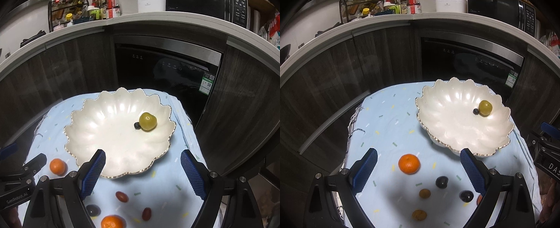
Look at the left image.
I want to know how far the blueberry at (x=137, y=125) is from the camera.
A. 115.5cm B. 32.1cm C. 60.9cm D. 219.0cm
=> B
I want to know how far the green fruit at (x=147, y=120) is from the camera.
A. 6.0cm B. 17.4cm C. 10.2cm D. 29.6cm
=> D
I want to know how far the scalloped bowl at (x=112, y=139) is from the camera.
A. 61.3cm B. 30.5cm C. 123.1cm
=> B
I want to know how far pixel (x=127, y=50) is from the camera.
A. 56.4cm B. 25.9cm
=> A
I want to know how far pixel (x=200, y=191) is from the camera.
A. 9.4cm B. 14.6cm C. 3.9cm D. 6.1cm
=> D
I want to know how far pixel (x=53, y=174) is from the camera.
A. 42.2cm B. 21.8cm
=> B
